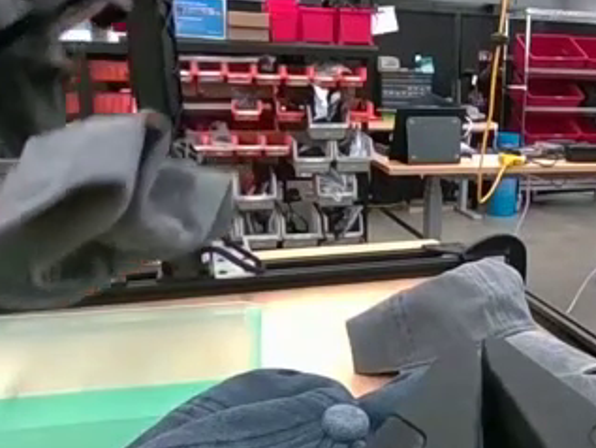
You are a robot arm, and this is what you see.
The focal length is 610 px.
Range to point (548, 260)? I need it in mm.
3242 mm
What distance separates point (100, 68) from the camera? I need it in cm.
244.9 cm
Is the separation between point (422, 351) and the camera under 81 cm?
yes
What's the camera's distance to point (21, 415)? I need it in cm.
50.5 cm
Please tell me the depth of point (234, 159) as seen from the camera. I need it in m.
2.285 m
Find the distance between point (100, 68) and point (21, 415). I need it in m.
2.129 m
